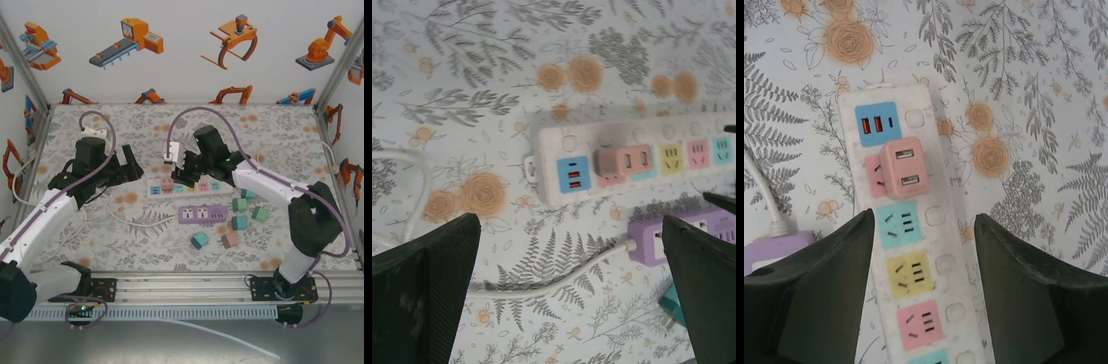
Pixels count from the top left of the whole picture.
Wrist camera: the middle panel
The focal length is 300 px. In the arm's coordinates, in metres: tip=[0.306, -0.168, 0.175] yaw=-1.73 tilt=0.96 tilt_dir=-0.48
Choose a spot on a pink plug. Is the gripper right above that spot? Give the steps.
Pink plug: at (625, 161)
Where the gripper would land: (503, 203)
Error right in the picture ≈ 0.094 m
Error up in the picture ≈ 0.039 m
Picture right, in the arm's axes = (cos(yaw), sin(yaw)) = (cos(-1.73), sin(-1.73)) = (-0.159, -0.987)
Picture up, in the arm's axes = (-sin(yaw), cos(yaw)) = (0.987, -0.159)
Move = error right × picture right + error up × picture up = 0.094 × (-0.159, -0.987) + 0.039 × (0.987, -0.159) = (0.024, -0.099) m
Target = tip + move = (0.306, -0.168) + (0.024, -0.099) = (0.330, -0.267) m
Length of the move = √(0.024² + (-0.099)²) = 0.102 m
Lined up (within 0.02 m)? 0.102 ≥ 0.02, so no
